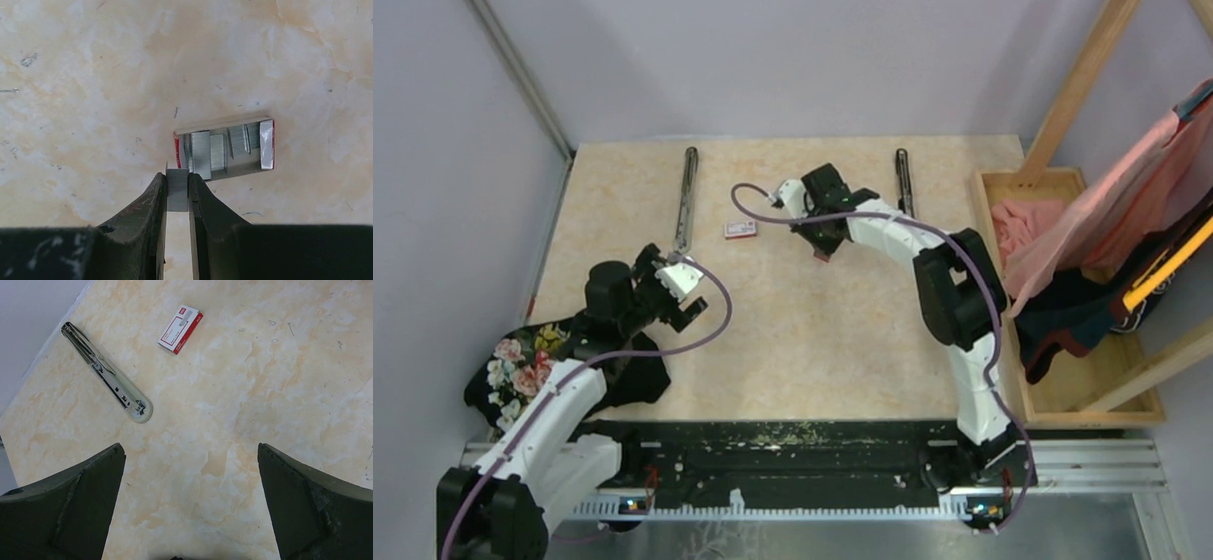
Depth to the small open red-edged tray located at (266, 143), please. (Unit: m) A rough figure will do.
The depth of the small open red-edged tray located at (266, 143) is 0.18 metres.
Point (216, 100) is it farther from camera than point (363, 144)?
Nope.
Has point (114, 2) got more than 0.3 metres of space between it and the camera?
Nope.
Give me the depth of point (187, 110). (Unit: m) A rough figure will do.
The z-distance from the camera to point (187, 110) is 0.17 metres.
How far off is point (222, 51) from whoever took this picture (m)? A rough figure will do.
Looking through the camera, point (222, 51) is about 0.17 metres away.
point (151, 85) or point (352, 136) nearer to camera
Comparing point (151, 85) with point (352, 136), the nearer to the camera is point (151, 85).
